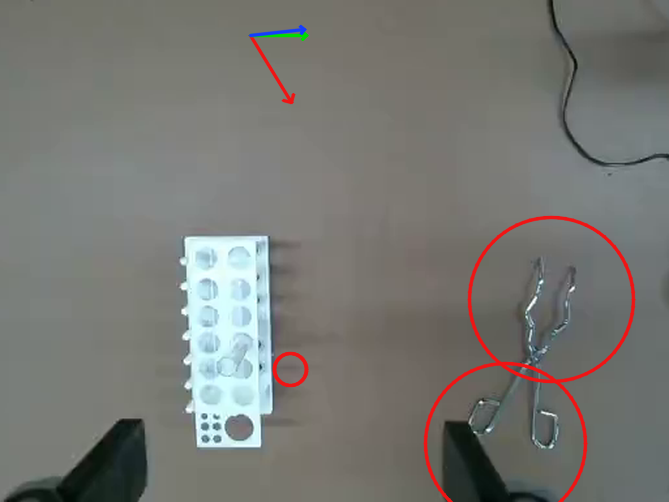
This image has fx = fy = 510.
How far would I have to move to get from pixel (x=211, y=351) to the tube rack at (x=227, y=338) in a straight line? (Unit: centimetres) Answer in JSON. {"value_cm": 2.2}
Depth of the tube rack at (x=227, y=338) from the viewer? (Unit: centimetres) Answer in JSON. {"value_cm": 52.3}
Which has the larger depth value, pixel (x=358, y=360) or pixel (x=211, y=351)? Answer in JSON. {"value": "pixel (x=358, y=360)"}
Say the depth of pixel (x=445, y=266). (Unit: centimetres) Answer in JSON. {"value_cm": 61.1}
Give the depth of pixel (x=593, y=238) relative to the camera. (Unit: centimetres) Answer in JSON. {"value_cm": 60.6}
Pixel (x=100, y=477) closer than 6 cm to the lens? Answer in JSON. {"value": false}
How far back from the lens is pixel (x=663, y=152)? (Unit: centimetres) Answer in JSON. {"value_cm": 59.7}
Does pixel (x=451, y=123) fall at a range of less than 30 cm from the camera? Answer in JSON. {"value": false}
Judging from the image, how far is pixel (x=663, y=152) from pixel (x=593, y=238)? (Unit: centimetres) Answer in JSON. {"value_cm": 12.5}
